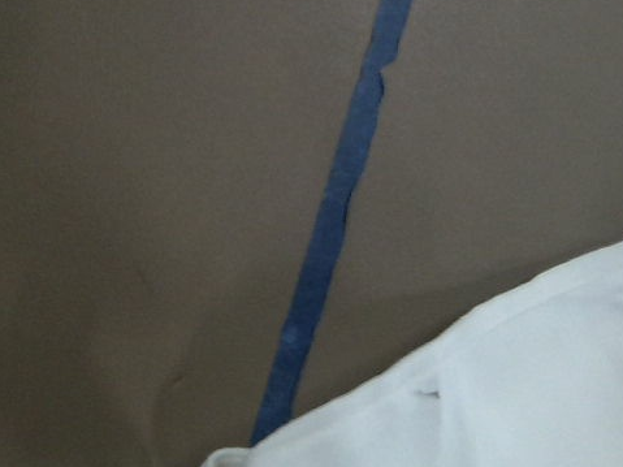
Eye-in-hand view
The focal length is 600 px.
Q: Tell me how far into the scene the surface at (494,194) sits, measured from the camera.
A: 193 millimetres
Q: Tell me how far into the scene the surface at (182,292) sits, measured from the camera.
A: 165 millimetres
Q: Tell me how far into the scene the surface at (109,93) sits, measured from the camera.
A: 161 millimetres
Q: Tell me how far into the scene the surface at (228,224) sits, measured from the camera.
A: 169 millimetres
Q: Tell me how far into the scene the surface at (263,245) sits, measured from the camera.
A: 172 millimetres
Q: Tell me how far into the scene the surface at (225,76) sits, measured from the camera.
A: 170 millimetres
